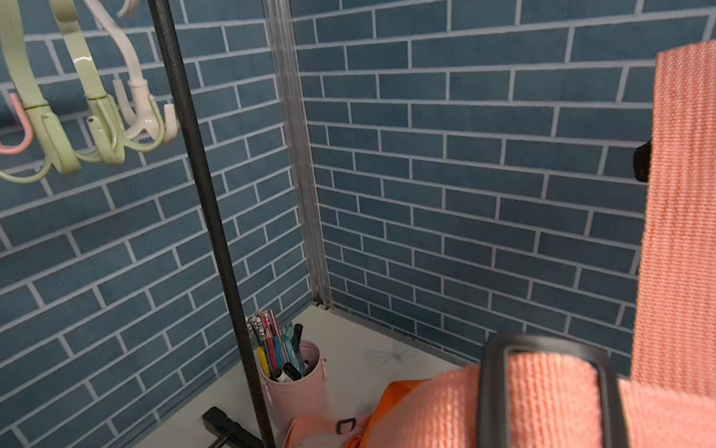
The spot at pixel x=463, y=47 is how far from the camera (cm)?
55.5 centimeters

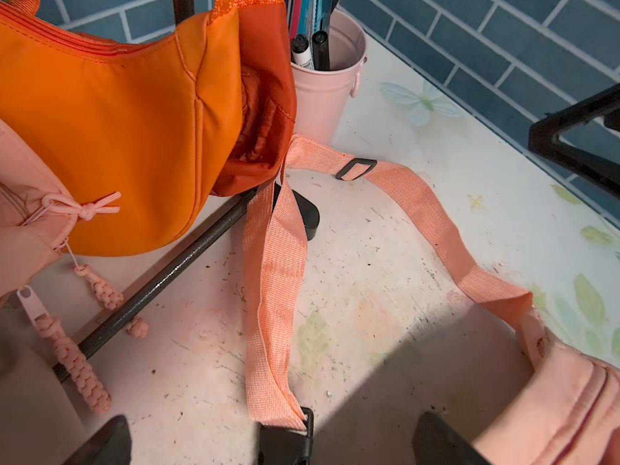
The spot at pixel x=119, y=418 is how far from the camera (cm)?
8.6 centimeters

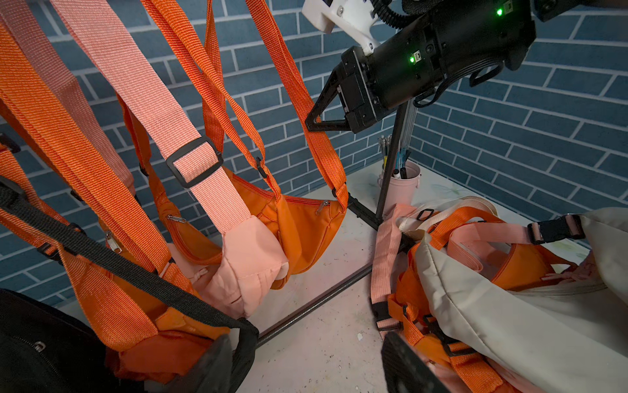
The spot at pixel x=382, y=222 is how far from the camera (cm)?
56.0 centimeters

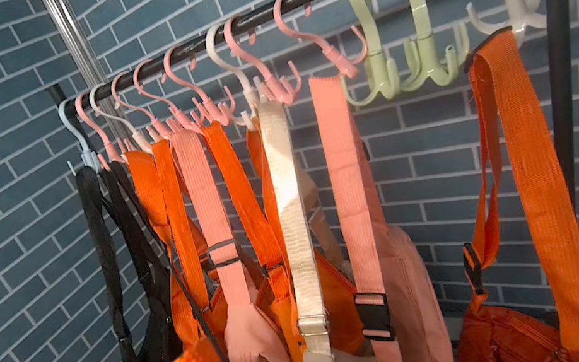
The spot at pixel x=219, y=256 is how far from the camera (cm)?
56.0 centimeters

